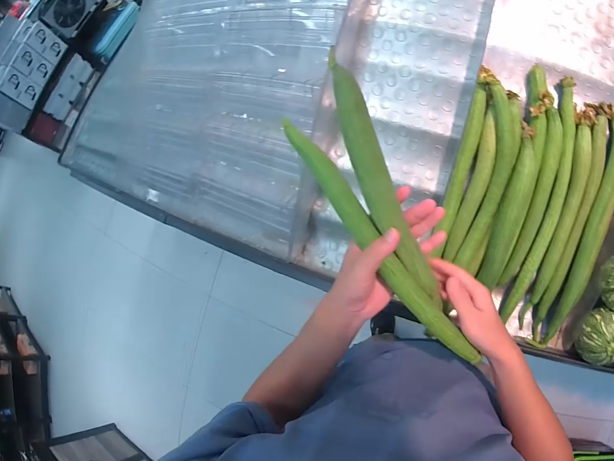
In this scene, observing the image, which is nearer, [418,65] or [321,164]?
[321,164]

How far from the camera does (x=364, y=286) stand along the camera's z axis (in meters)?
0.363

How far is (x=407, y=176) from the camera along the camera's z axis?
59.0 centimetres

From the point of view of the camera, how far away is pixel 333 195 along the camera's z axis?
37.4 cm

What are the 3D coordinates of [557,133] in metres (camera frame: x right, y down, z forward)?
(0.405, -0.167, 0.414)

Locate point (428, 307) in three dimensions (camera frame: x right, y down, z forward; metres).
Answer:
(0.140, 0.091, 0.361)

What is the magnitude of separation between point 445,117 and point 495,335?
1.253 feet

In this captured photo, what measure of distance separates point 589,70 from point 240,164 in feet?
2.406

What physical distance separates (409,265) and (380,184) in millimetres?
101

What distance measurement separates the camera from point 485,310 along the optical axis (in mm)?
357

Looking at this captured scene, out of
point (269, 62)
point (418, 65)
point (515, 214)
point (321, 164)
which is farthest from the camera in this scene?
point (269, 62)

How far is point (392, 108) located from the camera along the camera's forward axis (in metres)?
0.566

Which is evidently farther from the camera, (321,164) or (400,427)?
(321,164)

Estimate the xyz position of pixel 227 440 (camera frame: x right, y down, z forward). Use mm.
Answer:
(-83, 186, 251)

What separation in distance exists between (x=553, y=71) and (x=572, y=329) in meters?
0.512

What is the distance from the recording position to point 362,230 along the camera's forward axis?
36.2 cm

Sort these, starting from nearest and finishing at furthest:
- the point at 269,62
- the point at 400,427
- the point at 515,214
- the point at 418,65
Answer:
the point at 400,427
the point at 515,214
the point at 418,65
the point at 269,62

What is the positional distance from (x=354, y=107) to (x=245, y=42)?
0.466 m

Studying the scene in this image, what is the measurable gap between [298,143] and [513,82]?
0.387 m

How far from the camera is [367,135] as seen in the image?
324 millimetres

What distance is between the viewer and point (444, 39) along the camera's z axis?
1.583 feet

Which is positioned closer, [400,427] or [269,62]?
[400,427]

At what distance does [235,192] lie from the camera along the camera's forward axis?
746 millimetres
